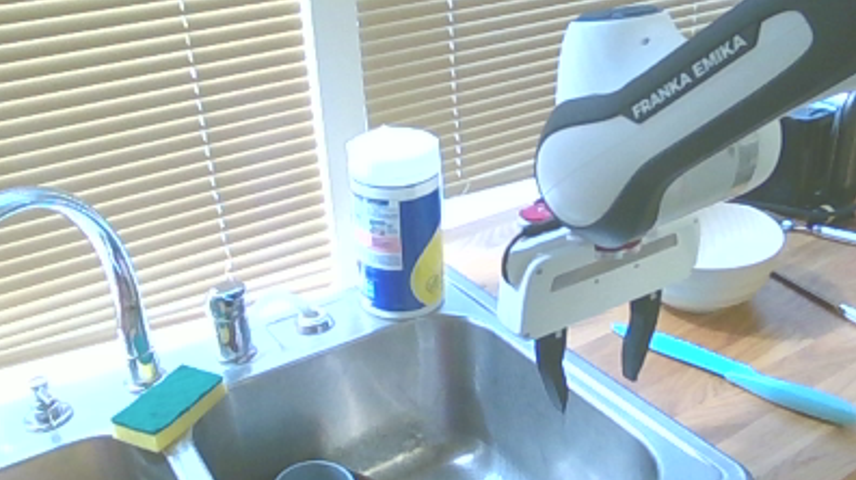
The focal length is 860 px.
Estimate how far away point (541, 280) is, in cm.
68.1
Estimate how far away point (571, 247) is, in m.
0.688
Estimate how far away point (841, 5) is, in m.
0.408
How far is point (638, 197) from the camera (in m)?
0.520
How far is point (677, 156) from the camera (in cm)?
49.1
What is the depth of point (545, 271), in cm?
68.0
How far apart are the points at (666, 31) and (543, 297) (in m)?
0.225
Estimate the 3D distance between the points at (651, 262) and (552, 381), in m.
0.135
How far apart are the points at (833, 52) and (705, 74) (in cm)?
6.7
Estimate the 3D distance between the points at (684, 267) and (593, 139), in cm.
28.8
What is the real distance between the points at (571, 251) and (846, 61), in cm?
30.6
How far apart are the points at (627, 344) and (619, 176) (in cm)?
32.3
